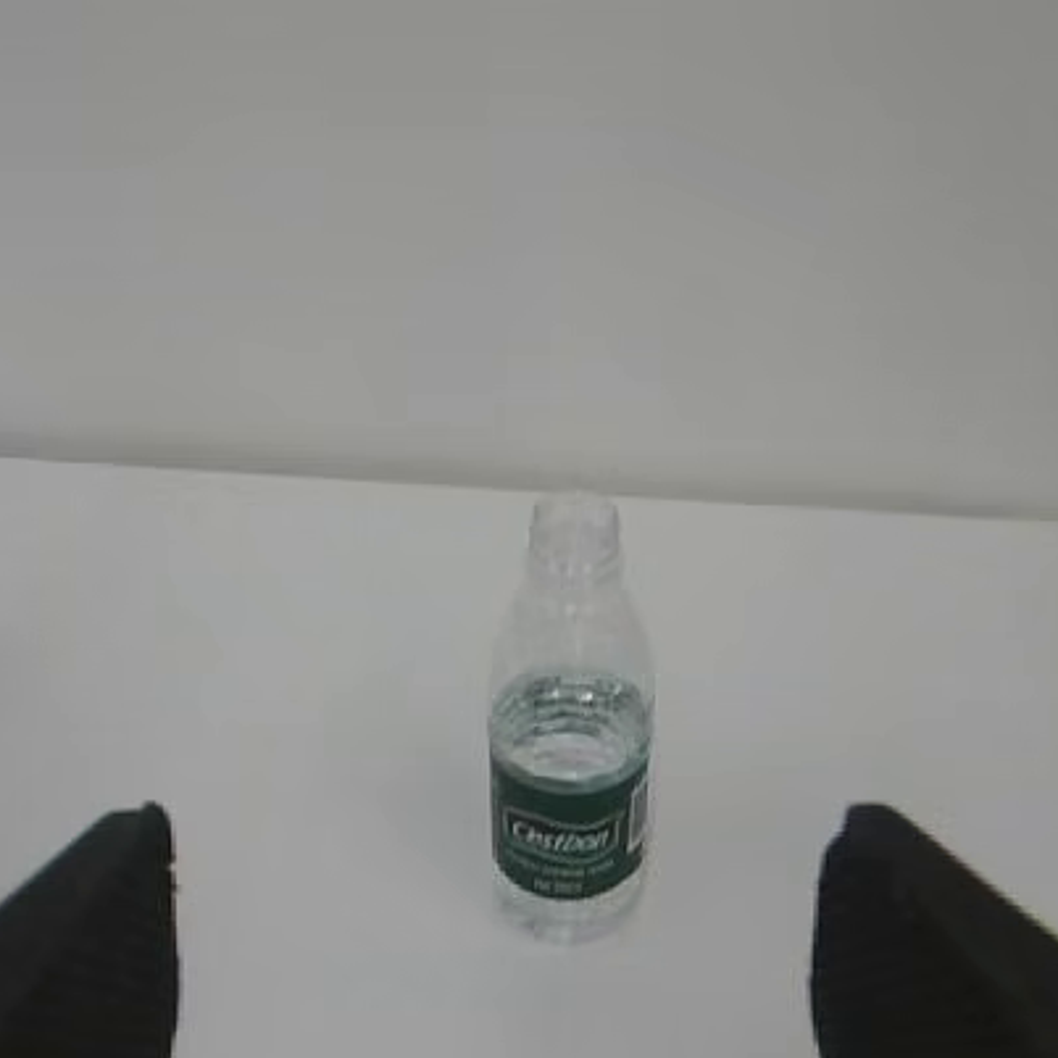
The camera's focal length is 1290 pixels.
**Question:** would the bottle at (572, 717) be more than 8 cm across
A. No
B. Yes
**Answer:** A

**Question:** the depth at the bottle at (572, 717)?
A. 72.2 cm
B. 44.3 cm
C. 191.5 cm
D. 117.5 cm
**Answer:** B

